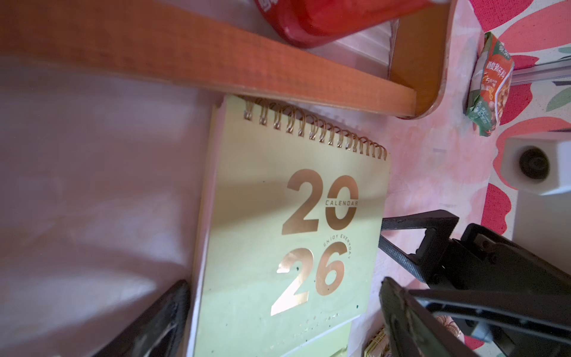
**Aligning with the red can at pixel (310, 23). Lateral correction? Vertical correction in millimeters?**
Right: 12 mm and up: 103 mm.

